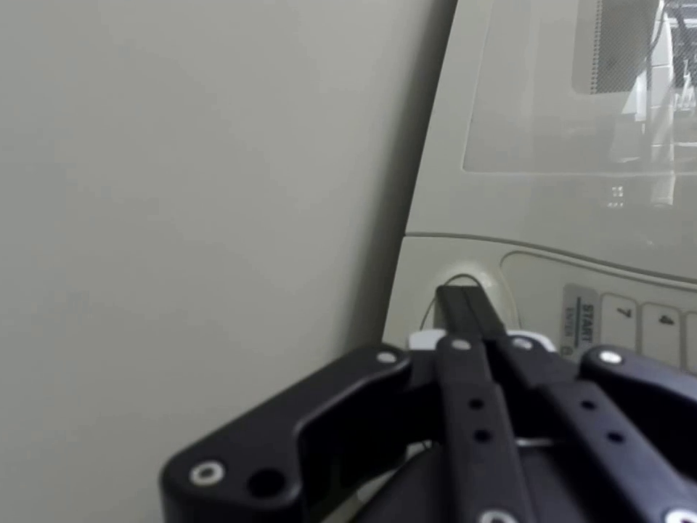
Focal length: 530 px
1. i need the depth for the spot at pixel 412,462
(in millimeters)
Roughly 92 millimeters.
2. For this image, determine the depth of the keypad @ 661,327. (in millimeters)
Roughly 172 millimeters.
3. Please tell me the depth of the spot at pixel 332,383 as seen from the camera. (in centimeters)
Roughly 10.9 centimeters.
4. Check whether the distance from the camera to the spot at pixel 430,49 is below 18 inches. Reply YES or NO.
YES.
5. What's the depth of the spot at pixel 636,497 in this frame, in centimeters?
Roughly 7.2 centimeters.
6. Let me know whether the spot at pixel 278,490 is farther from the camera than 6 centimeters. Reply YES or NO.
YES.
